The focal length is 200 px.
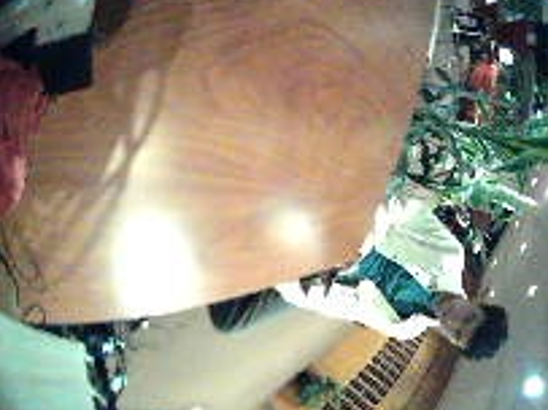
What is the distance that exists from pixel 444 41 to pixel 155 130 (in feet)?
10.759

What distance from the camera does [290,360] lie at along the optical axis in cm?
266.5

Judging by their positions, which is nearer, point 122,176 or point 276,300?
point 122,176

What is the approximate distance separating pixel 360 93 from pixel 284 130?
0.103 meters

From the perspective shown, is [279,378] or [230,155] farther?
[279,378]

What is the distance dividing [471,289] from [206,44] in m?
6.638

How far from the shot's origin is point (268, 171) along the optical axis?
16.2 centimetres

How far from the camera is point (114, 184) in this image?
0.338ft

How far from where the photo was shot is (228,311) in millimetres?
630

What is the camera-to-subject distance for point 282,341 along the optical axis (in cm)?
213.9

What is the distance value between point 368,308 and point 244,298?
1.440 ft

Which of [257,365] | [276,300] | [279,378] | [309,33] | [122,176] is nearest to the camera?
[122,176]

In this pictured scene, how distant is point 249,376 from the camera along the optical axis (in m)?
2.124

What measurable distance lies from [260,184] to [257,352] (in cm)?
240.0

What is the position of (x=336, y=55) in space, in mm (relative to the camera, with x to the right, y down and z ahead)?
(51, -132, 146)

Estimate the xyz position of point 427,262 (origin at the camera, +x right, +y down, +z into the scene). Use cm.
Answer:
(50.2, 19.6, 53.8)

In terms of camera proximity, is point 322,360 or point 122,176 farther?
point 322,360

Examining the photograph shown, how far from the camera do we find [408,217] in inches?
25.00

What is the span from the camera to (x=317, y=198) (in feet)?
0.694

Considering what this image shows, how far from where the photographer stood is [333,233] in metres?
0.262

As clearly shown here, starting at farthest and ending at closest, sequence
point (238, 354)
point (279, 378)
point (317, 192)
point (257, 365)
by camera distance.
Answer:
point (279, 378) > point (257, 365) > point (238, 354) > point (317, 192)

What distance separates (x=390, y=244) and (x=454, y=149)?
37.5cm

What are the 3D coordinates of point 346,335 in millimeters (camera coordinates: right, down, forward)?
(1684, 3191, 4162)
